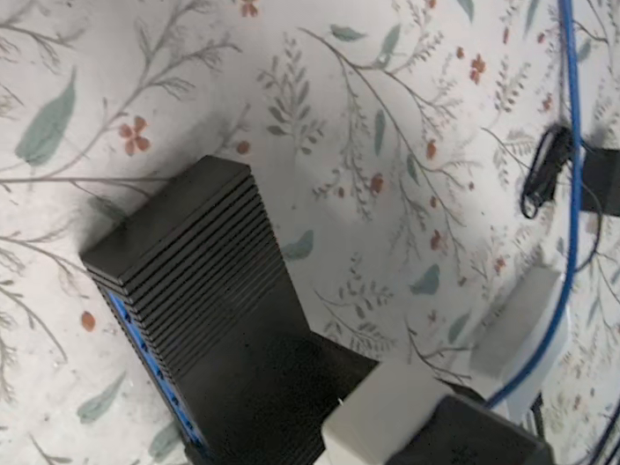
nearest to cam (the spot at pixel (x=141, y=98)|the spot at pixel (x=598, y=334)): the spot at pixel (x=141, y=98)
closer to viewer the spot at pixel (x=59, y=406) vs the spot at pixel (x=439, y=232): the spot at pixel (x=59, y=406)
the spot at pixel (x=141, y=98) to the spot at pixel (x=225, y=259) dist: 6.5 cm
